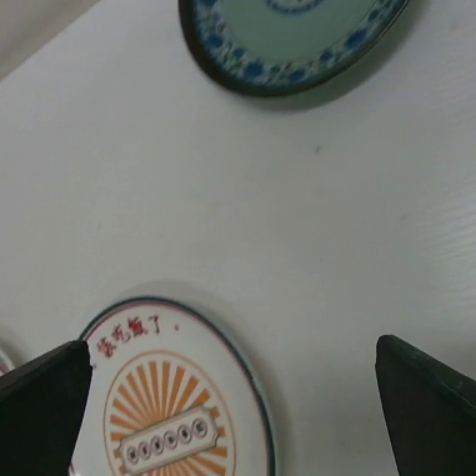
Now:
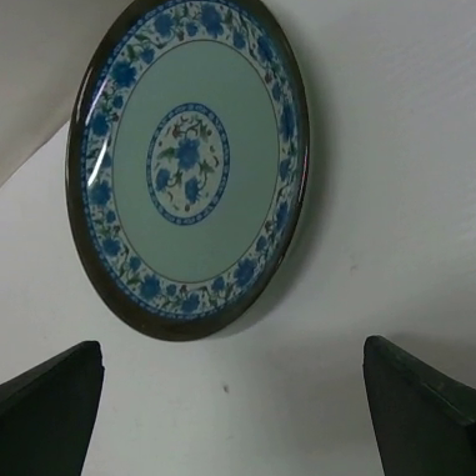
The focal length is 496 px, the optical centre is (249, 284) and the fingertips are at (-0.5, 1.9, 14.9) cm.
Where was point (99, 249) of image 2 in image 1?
[203, 43]
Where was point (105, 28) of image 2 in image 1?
out of view
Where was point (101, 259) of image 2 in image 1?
[205, 50]
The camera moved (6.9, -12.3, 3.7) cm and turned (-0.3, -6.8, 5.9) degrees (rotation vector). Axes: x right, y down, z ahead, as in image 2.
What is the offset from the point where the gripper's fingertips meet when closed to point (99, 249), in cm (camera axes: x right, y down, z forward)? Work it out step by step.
Same point in image 1: (203, 43)
Lens distortion: small
Corrected for the turn = (203, 43) rotated by (0.3, 6.8, -5.9) degrees = (237, 44)
Parallax in y = 44 - 249 = -205 px
Pixels from centre = 44 - 284 = -240 px
Depth = (focal length * move down - pixels from centre * move ahead) / parallax = (496 * (-12.3) - (-240) * 3.7) / (-205) = (-6100.8 - (-888)) / (-205) = -5212.8 / (-205) = 25.4 cm
Right of the camera = (x - centre x) * depth / focal length = (99 - 249) * 25.4 / 496 = -7.7 cm
Down from the camera = (y - centre y) * depth / focal length = (249 - 284) * 25.4 / 496 = -1.8 cm
From the fingertips = (right, down, depth) - fingertips = (-7.7, -1.8, 25.4) - (-0.5, 1.9, 14.9) = (-7.2, -3.7, 10.5) cm
If I closed now, would that point be between the fingertips? no
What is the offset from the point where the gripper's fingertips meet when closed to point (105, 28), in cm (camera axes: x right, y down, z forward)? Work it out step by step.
Same point in image 1: out of view, so can't triangulate
Estimated depth ~ 23.6 cm
Right of the camera ~ -7.0 cm
Down from the camera ~ -12.4 cm
From the fingertips = (right, down, depth) - fingertips = (-7.0, -12.4, 23.6) - (-0.5, 1.9, 14.9) = (-6.5, -14.3, 8.7) cm
If I closed now, would that point be between the fingertips? no
